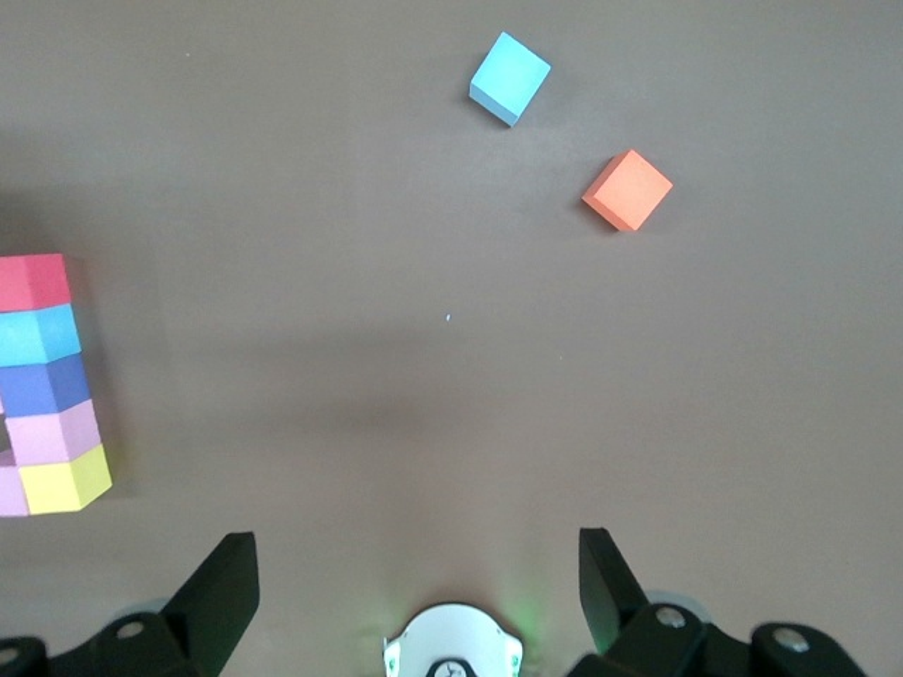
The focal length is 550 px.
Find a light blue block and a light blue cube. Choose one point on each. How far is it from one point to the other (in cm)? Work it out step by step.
Light blue block: pixel (35, 337), depth ≈ 60.1 cm
Light blue cube: pixel (512, 74), depth ≈ 55.0 cm
Offset in the image plane ≈ 58.9 cm
Depth offset = 60.1 - 55.0 = 5.1 cm
Total distance = √(offset in the image plane² + depth offset²) = √(58.9² + 5.1²) = 59.1 cm
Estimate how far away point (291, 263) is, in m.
0.646
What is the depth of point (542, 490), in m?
0.705
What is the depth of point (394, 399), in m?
0.680
